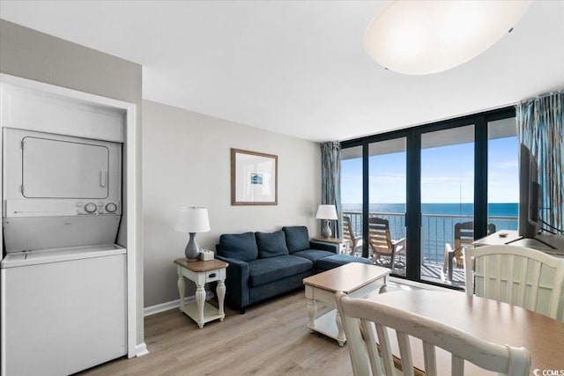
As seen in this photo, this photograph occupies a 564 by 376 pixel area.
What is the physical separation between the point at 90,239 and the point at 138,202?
475mm

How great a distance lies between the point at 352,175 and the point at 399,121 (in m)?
1.39

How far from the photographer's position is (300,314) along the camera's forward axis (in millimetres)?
2947

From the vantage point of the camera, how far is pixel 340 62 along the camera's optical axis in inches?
84.9

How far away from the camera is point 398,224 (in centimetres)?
425

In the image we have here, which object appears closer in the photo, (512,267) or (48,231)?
(512,267)

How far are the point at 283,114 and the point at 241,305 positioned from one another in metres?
2.44

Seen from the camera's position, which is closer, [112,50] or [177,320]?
[112,50]

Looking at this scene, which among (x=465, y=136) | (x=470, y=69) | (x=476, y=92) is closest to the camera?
(x=470, y=69)

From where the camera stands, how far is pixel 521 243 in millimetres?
2057

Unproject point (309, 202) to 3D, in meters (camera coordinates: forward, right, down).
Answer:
(5.04, 0.54, 0.29)

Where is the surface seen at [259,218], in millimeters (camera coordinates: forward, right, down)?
(4141, -360, 494)

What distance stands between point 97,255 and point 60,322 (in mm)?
483

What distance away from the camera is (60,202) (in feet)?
6.24

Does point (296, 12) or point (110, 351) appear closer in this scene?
point (296, 12)

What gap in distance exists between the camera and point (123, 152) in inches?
85.7

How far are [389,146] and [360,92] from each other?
1933 mm

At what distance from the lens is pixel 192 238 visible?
2953 millimetres

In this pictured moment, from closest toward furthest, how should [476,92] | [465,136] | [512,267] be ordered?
[512,267]
[476,92]
[465,136]

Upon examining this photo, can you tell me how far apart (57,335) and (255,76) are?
2.53m

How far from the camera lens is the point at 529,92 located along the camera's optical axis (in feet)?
8.91

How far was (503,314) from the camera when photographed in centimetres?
124

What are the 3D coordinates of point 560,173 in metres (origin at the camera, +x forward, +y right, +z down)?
(2.68, 2.89, -0.15)
